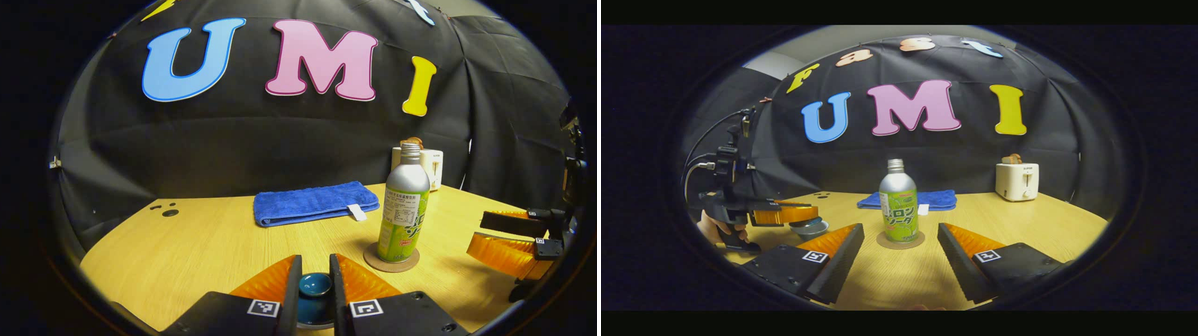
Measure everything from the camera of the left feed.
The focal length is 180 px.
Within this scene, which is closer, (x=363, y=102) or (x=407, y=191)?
(x=407, y=191)

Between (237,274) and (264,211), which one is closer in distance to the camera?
(237,274)

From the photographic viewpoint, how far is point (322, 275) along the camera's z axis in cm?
11.0

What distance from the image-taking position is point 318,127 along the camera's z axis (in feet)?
1.84

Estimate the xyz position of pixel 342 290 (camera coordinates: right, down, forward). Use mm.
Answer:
(23, 79, 78)

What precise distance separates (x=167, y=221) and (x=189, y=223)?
0.281 feet

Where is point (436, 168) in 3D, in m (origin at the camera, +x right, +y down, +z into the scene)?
(0.471, -0.006, 0.487)

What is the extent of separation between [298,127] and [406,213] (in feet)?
1.43

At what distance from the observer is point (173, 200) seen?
1.803 feet

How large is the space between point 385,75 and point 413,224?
0.59 metres

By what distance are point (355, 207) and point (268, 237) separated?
9.30 inches

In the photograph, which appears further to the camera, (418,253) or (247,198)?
(247,198)

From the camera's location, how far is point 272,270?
0.11 metres

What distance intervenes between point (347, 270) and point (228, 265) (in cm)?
23.0

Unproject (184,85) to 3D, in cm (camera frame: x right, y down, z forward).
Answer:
(-34.0, -27.5, 39.6)

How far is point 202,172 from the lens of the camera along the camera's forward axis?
53.0 centimetres

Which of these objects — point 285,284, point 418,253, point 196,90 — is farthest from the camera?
point 196,90

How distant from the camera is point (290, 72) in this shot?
0.46 m

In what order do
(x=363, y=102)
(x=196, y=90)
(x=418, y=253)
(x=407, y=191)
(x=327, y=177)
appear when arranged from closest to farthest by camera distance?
1. (x=407, y=191)
2. (x=418, y=253)
3. (x=196, y=90)
4. (x=363, y=102)
5. (x=327, y=177)

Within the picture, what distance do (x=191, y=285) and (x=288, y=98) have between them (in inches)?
21.72

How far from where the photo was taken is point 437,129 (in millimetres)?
642

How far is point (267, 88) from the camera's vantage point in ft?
1.54

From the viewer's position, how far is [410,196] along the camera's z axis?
18.1 cm
